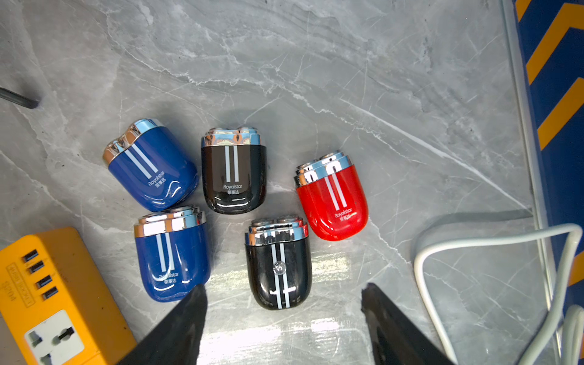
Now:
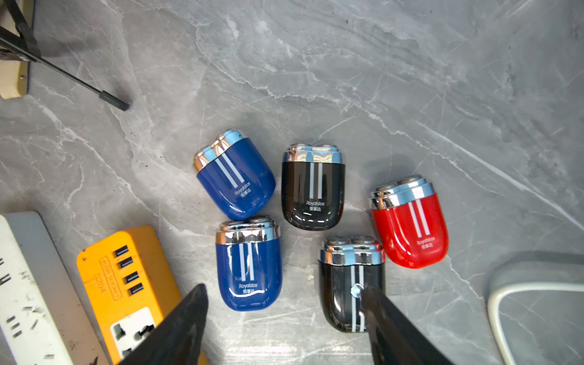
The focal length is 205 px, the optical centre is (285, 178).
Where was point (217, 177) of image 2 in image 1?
[127, 168]
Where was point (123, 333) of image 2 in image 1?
[40, 339]
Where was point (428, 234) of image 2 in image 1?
[345, 206]
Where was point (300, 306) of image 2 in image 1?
[235, 291]
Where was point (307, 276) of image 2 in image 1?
[241, 261]
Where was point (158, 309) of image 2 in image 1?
[76, 310]
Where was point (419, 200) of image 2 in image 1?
[335, 173]
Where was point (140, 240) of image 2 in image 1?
[54, 242]
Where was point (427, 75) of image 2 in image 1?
[349, 52]
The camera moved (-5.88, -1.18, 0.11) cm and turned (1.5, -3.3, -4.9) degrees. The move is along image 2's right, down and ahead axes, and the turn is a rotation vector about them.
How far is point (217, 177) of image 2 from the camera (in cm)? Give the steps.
In image 1: (127, 168)
Lens distortion: small
Corrected for the turn = (127, 168) rotated by (-1.5, 3.3, 4.9) degrees = (146, 161)
Parallax in x = 146 − 217 = -71 px
Pixels from centre = 146 − 285 = -139 px
Depth = (focal length × move right − pixels from centre × move ahead) ÷ parallax = (205 × (-5.88) − (-139) × 0.11) ÷ (-71) = (-1205.4 − (-15.29)) ÷ (-71) = -1190.11 ÷ (-71) = 16.8 cm
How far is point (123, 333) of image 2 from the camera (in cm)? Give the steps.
In image 1: (40, 339)
Lens distortion: small, but non-square pixels can throw off triangulation
Depth ≈ 16.6 cm
